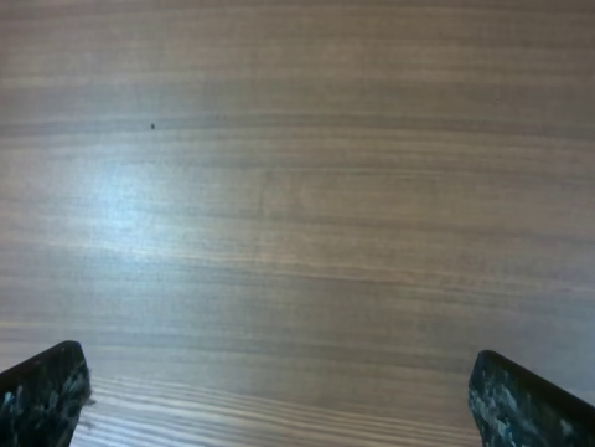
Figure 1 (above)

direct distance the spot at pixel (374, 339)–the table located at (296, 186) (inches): 6.6
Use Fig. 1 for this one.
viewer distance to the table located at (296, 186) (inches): 16.1
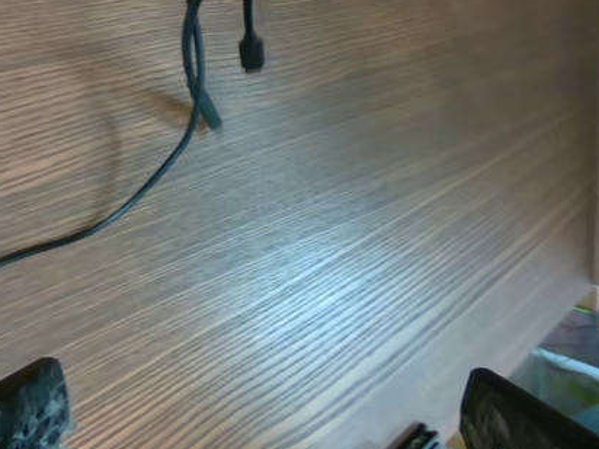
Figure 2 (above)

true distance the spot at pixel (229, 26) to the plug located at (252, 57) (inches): 0.9
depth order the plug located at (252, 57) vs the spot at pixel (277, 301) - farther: spot at pixel (277, 301)
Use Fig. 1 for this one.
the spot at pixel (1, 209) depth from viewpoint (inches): 16.9
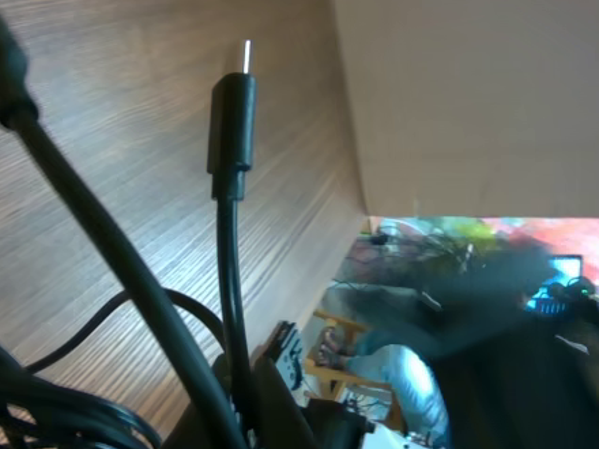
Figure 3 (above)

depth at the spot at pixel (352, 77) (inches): 32.7
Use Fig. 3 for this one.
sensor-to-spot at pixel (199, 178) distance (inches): 18.9
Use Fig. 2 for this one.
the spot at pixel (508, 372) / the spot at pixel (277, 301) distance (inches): 15.0
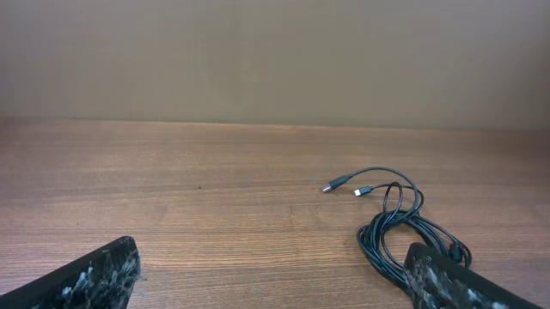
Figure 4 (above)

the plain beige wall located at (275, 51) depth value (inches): 22.4
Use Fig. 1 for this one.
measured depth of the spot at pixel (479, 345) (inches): 14.9
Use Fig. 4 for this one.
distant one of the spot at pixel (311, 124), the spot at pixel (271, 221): spot at pixel (311, 124)
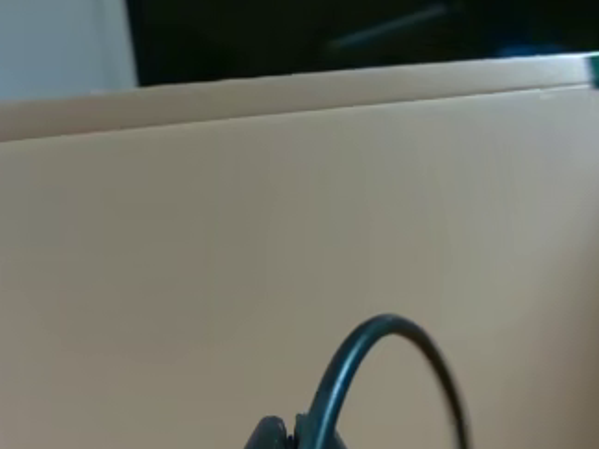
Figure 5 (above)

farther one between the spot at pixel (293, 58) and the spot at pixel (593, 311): spot at pixel (293, 58)
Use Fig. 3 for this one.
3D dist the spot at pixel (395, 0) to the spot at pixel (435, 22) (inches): 2.9
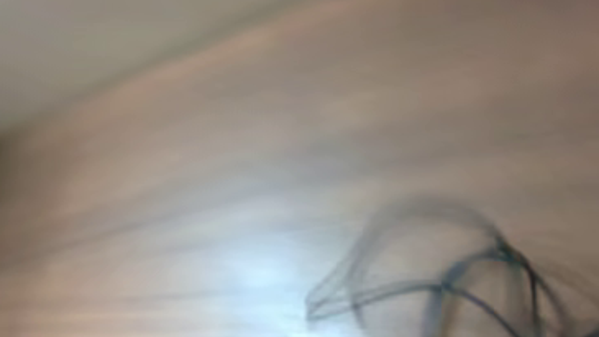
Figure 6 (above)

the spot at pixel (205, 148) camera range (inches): 24.6
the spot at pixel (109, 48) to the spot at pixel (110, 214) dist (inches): 9.2
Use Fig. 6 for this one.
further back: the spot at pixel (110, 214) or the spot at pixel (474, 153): spot at pixel (110, 214)
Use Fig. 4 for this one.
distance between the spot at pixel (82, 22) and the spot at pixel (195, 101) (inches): 9.4
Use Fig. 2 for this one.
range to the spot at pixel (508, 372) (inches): 22.6
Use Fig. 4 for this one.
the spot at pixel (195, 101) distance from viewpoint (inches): 23.6
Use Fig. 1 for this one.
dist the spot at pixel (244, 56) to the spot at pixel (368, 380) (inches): 14.0
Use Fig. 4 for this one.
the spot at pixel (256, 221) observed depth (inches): 14.1
